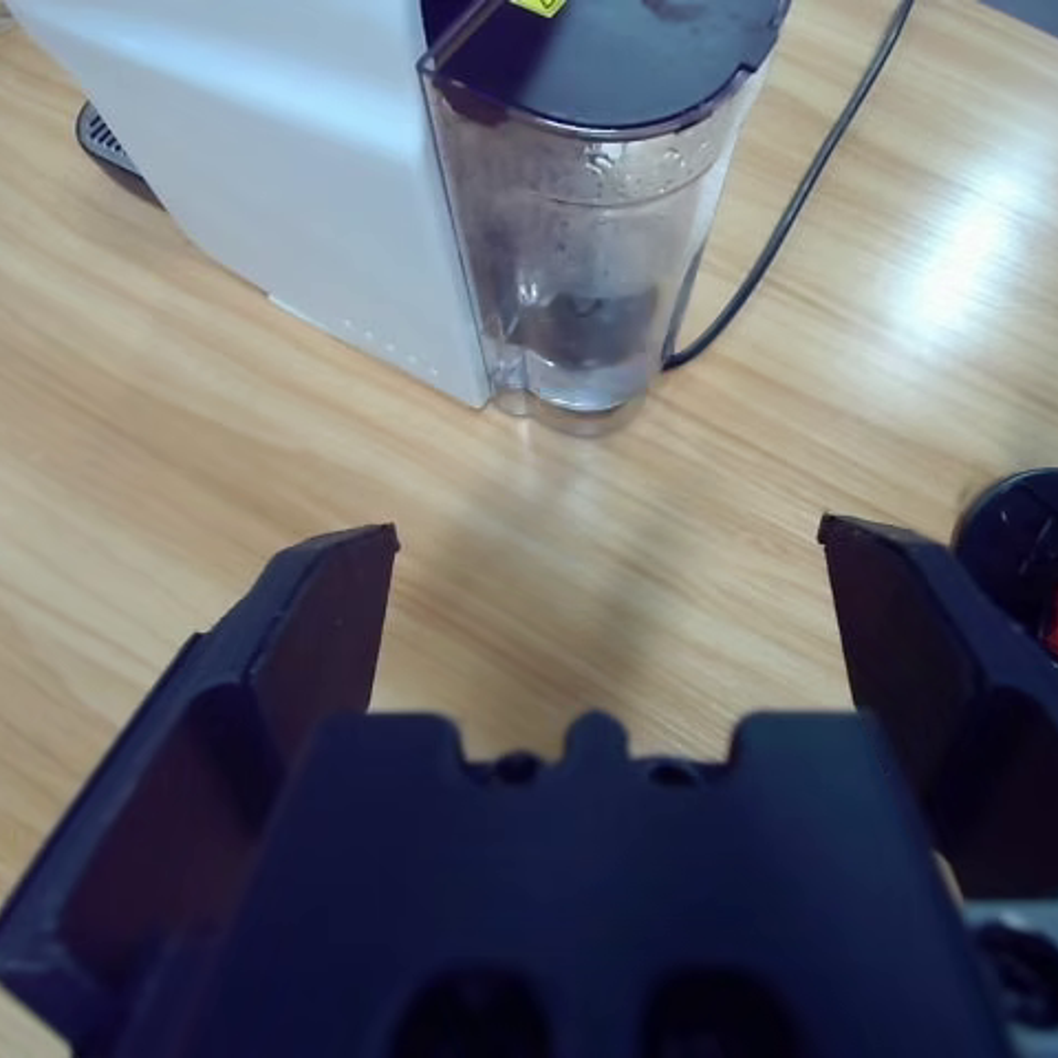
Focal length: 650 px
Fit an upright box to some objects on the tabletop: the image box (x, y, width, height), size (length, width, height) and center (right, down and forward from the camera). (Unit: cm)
- clear glass: [423, 66, 342, 366]; [8.2, 2.3, 16.1]; [2.1, -7.8, 24.3] cm

